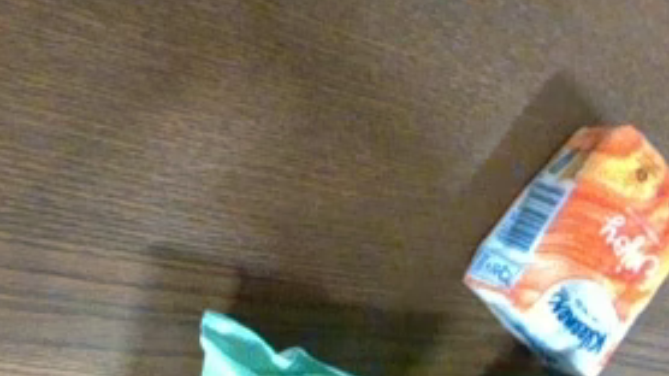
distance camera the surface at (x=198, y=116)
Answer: ~23.6 centimetres
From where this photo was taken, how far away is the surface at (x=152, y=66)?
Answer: ~22.6 centimetres
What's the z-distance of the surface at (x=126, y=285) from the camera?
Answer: ~23.2 centimetres
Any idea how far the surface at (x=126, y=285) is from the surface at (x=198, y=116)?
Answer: ~5.6 centimetres
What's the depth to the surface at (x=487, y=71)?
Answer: ~28.5 centimetres
